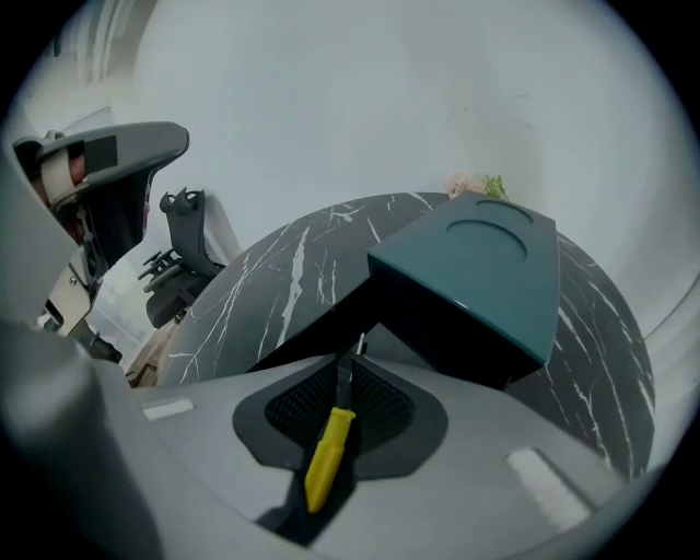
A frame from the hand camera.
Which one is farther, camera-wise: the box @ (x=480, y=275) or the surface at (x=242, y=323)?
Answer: The surface at (x=242, y=323)
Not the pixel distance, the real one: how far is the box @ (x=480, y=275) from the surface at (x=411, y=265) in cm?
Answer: 5.4 cm
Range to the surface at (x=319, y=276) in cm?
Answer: 23.0 cm
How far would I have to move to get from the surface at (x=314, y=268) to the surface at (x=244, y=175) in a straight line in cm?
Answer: 74.4 cm
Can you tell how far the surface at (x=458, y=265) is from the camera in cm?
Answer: 11.7 cm
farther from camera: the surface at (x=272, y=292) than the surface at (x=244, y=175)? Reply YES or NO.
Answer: NO
